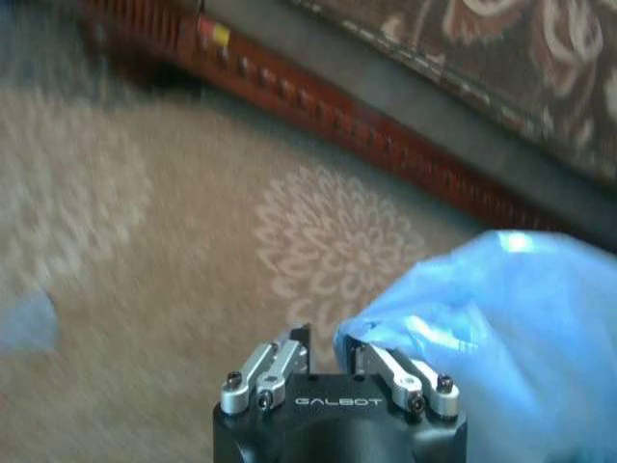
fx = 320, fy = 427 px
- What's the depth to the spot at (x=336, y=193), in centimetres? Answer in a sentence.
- From the viewpoint of this photo, the spot at (x=336, y=193) is 72.2 cm away.
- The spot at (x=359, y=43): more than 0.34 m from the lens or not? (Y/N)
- Y
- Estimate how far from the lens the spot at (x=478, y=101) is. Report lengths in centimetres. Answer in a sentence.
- From the viewpoint of this photo, the spot at (x=478, y=101) is 56.2 cm away.
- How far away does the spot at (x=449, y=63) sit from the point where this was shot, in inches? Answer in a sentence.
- From the lens, the spot at (x=449, y=63) is about 20.5 in away.
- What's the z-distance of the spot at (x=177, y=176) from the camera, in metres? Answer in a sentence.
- The spot at (x=177, y=176) lies at roughly 0.542 m from the camera.
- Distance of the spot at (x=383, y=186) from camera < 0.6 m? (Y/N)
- N
